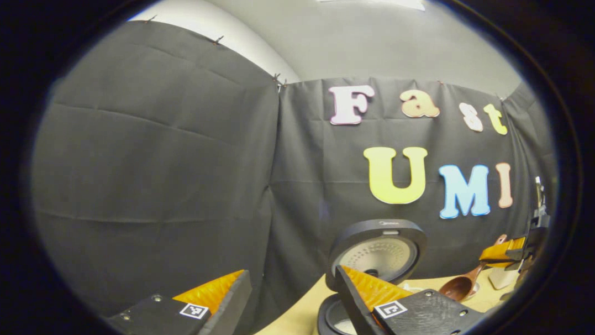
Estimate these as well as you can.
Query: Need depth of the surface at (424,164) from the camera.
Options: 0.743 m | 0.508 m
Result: 0.743 m
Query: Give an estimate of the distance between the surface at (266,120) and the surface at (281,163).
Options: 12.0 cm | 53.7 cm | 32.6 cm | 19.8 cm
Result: 32.6 cm
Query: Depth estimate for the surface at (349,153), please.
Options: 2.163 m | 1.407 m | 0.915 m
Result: 0.915 m
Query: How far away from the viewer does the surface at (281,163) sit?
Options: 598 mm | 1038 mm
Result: 1038 mm
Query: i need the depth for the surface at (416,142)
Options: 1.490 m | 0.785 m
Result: 0.785 m
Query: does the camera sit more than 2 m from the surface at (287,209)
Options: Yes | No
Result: No
